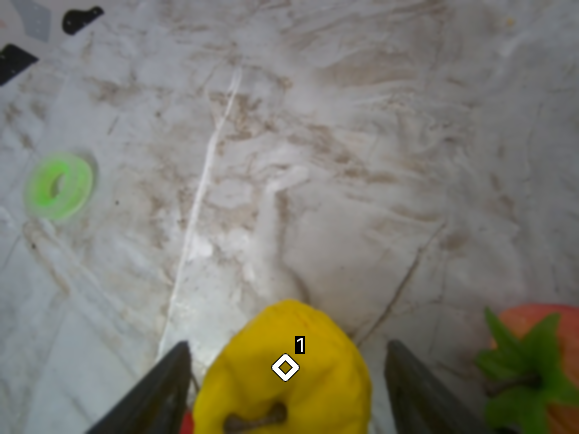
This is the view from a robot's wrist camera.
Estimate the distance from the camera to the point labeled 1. approximately 3.4 inches
